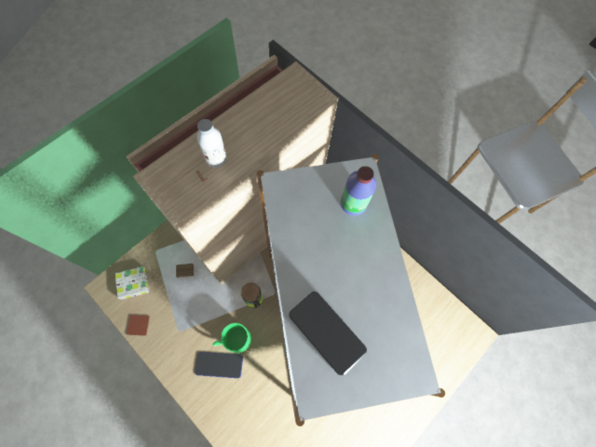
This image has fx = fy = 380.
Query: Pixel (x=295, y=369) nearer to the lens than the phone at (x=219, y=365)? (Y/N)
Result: Y
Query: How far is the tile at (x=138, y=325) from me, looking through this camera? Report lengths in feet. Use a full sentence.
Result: The depth at the tile at (x=138, y=325) is 4.5 feet.
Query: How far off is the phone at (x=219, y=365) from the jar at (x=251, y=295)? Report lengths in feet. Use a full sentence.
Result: The Euclidean distance from the jar at (x=251, y=295) to the phone at (x=219, y=365) measures 0.9 feet.
